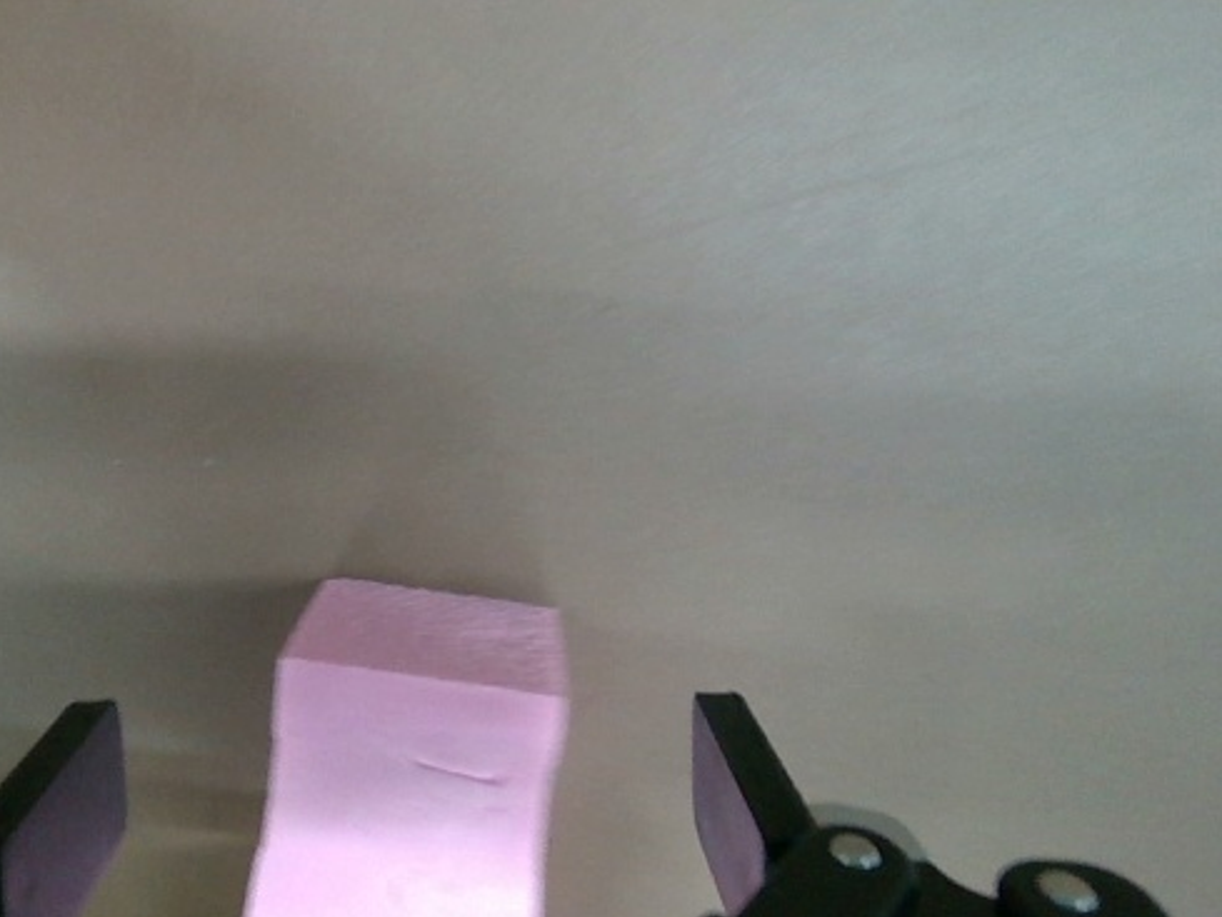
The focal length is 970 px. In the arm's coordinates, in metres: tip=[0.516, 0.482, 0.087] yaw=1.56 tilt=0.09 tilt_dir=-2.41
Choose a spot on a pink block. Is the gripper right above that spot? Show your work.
Pink block: pixel (421, 700)
Spot straight below the gripper: (429, 640)
Error right in the image ≈ -0.001 m
Error up in the image ≈ -0.008 m
Image right, in the arm's axes = (cos(yaw), sin(yaw)) = (cos(1.56), sin(1.56)) = (0.011, 1.000)
Image up, in the arm's axes = (-sin(yaw), cos(yaw)) = (-1.000, 0.011)
Move = error right × image right + error up × image up = -0.001 × (0.011, 1.000) + (-0.008) × (-1.000, 0.011) = (0.008, -0.001) m
New position = tip + move = (0.516, 0.482) + (0.008, -0.001) = (0.524, 0.481) m
Distance to move = √(0.008² + (-0.001)²) = 0.008 m
Lined up (within 0.02 m)? 0.008 < 0.02, so yes
